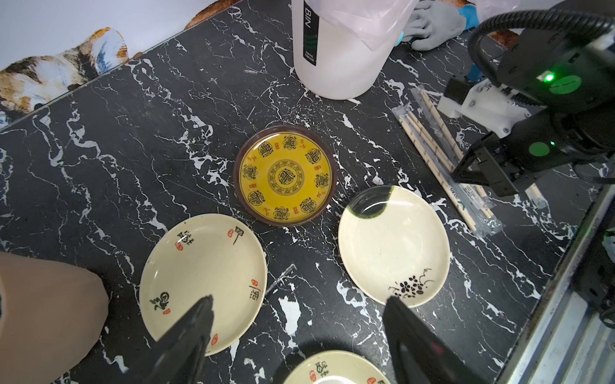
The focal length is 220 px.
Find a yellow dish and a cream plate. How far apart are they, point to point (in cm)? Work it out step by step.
Yellow dish: at (285, 175), depth ≈ 32.0 cm
Cream plate: at (206, 259), depth ≈ 27.5 cm
Offset across the image ≈ 14.2 cm
Depth offset = 32.0 - 27.5 = 4.5 cm
Straight-line distance = √(offset across the image² + depth offset²) = √(14.2² + 4.5²) = 14.9 cm
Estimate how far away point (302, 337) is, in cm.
25.9
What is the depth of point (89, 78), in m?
0.389
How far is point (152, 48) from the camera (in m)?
0.401
